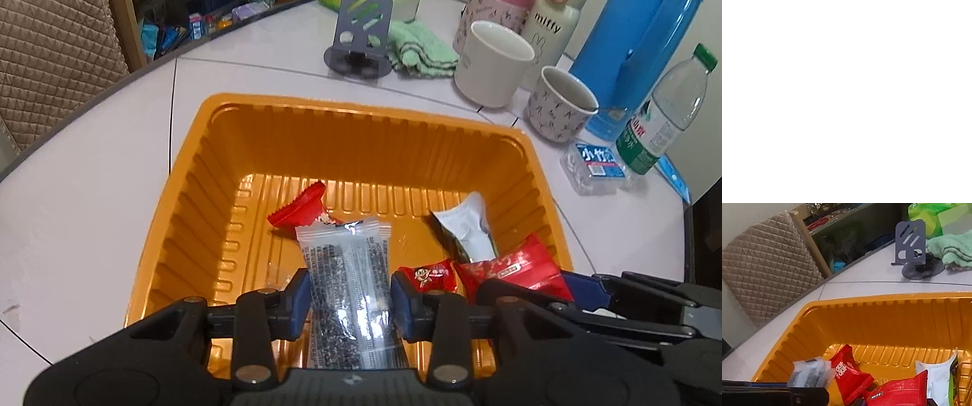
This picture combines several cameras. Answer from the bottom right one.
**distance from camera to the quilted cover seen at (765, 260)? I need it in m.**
1.057

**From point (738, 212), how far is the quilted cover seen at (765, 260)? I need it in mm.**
376

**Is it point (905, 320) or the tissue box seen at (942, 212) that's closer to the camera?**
point (905, 320)

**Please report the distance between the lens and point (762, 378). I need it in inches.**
11.2

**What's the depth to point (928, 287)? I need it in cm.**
37.6

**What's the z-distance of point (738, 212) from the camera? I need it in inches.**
44.4

